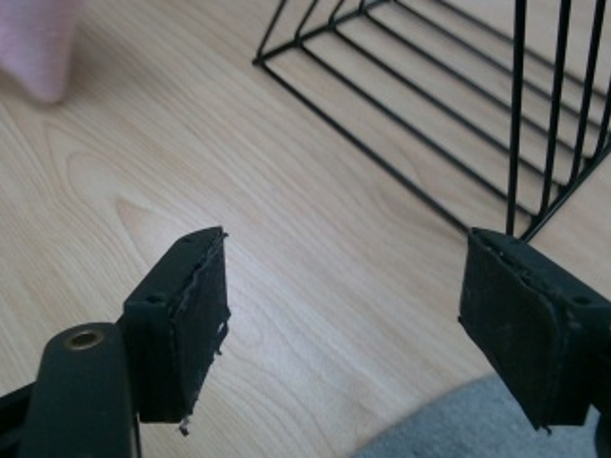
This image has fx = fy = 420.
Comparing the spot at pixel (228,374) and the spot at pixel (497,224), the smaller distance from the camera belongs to the spot at pixel (228,374).
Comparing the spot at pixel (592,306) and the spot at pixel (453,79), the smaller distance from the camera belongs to the spot at pixel (592,306).
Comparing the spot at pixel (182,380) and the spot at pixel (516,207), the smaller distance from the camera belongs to the spot at pixel (182,380).
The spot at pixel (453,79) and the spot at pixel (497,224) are eleven centimetres apart.
